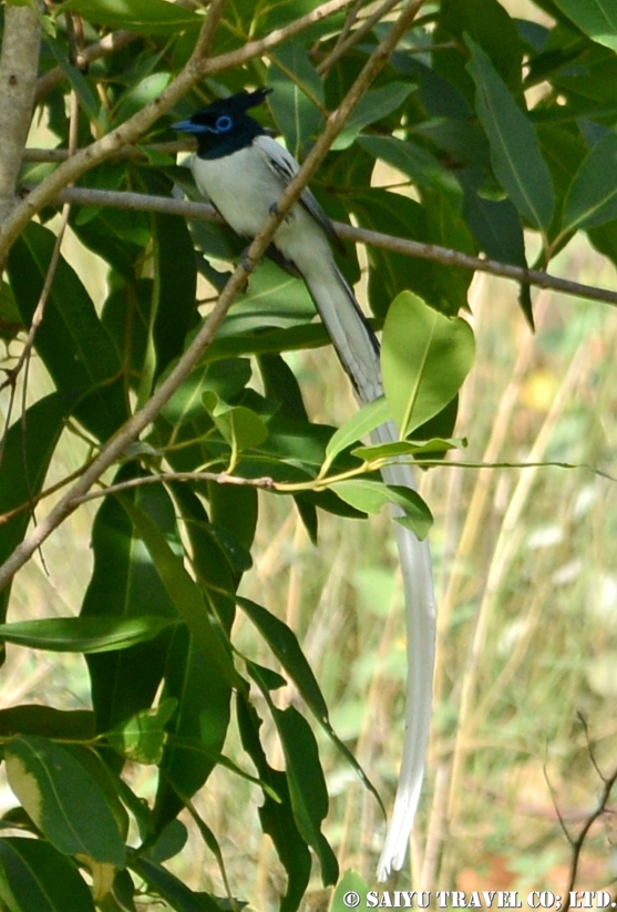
Give an estimate of the overall length of the green leaf @ column 127, row 601. Roughly is fine. Answer in a sentence.
A ruler laid along the green leaf @ column 127, row 601 would read about 0.15 m.
Does the dark shadowed leaf @ column 63, row 799 fit in 0.05 m of space side to side? Yes or no?
yes
How wide does the green leaf @ column 127, row 601 measure? Roughly is fine. Answer in a sentence.
Measured across, the green leaf @ column 127, row 601 comes to 0.05 m.
What is the longest measurement of the sunlit leaf @ column 511, row 143? Roughly is fine. Answer in a sentence.
End to end, the sunlit leaf @ column 511, row 143 spans about 0.11 m.
Please estimate the real-world length of the dark shadowed leaf @ column 63, row 799, taking its longest visible dimension. Roughly is fine. Answer in a sentence.
In the real world, the longest dimension of the dark shadowed leaf @ column 63, row 799 is about 0.09 m.
distance from the dark shadowed leaf @ column 63, row 799 to the sunlit leaf @ column 511, row 143? Roughly is fine. Answer in a sentence.
Measured in 3D, the distance from the dark shadowed leaf @ column 63, row 799 to the sunlit leaf @ column 511, row 143 is 0.42 m.
Please compare the green leaf @ column 127, row 601 and the thin twig @ column 178, row 477 and say which is nearer to the camera. Answer in a sentence.
The nearer to the camera, of the green leaf @ column 127, row 601 and the thin twig @ column 178, row 477, is the thin twig.
